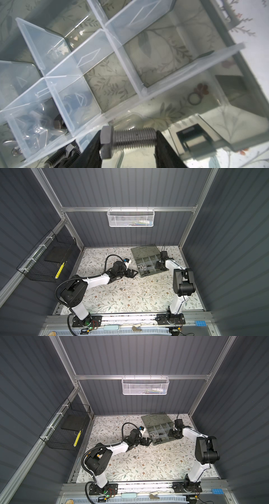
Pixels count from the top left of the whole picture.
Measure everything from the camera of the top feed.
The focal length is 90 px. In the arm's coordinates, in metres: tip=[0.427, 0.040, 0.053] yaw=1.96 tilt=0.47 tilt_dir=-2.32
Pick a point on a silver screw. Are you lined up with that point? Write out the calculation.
Silver screw: pixel (127, 139)
Going straight down, the gripper lands at: (128, 135)
Offset right in the picture ≈ 0.004 m
Offset up in the picture ≈ 0.006 m, after correcting for the viewing angle (in raw pixels, the point is below the landing spot)
Picture right, in the arm's axes = (cos(yaw), sin(yaw)) = (cos(1.96), sin(1.96)) = (-0.379, 0.925)
Picture up, in the arm's axes = (-sin(yaw), cos(yaw)) = (-0.925, -0.379)
Move = offset right · picture right + offset up · picture up = 0.004 · (-0.379, 0.925) + 0.006 · (-0.925, -0.379) = (-0.007, 0.001) m
Goal = tip + move = (0.427, 0.040) + (-0.007, 0.001) = (0.420, 0.041) m
Length of the move = √((-0.007)² + 0.001²) = 0.007 m
Lined up (within 0.02 m)? 0.007 < 0.02, so yes
